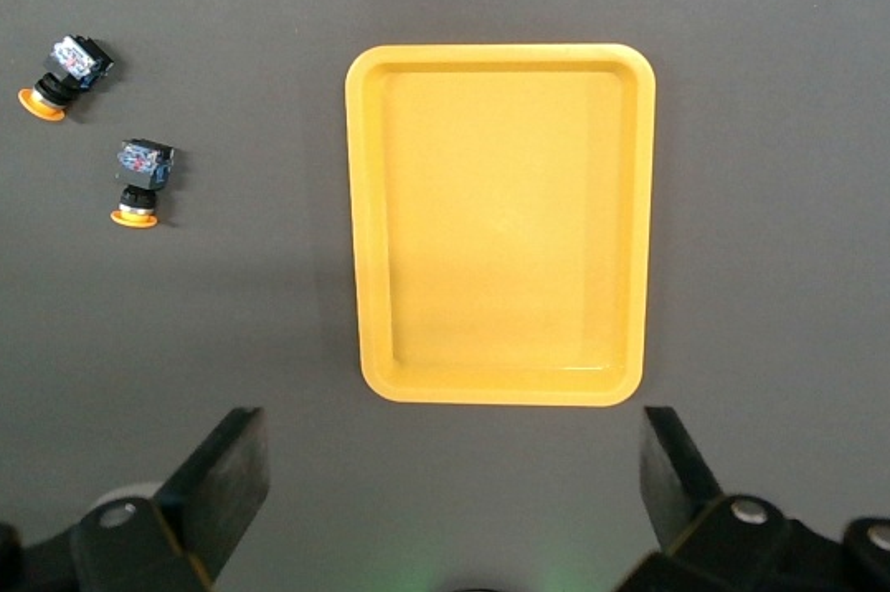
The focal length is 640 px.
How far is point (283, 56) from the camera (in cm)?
58.2
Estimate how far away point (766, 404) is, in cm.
62.4
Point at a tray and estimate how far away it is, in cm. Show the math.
Location: (502, 157)
Edges: (501, 46), (501, 403)
Apparent span = 403 − 46 = 357 px
Physical span ≈ 33.3 cm
Distance from the camera = focal length × physical span ÷ apparent span = 640 × 33.3 ÷ 357 = 59.7 cm
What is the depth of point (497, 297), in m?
0.616
